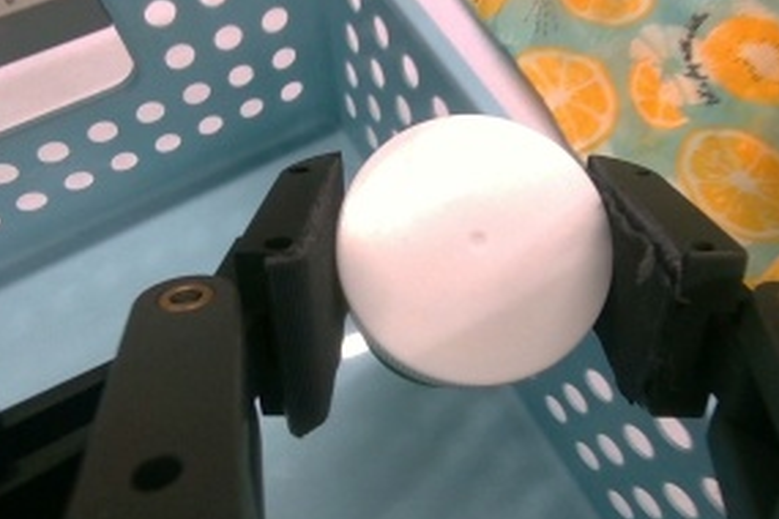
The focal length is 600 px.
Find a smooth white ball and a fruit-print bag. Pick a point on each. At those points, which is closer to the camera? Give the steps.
Smooth white ball: at (474, 225), depth ≈ 7.7 cm
Fruit-print bag: at (772, 61), depth ≈ 25.1 cm
Depths: 7.7 < 25.1
Answer: smooth white ball
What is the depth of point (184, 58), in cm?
17.0
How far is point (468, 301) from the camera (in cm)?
7.6
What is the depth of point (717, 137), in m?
0.232
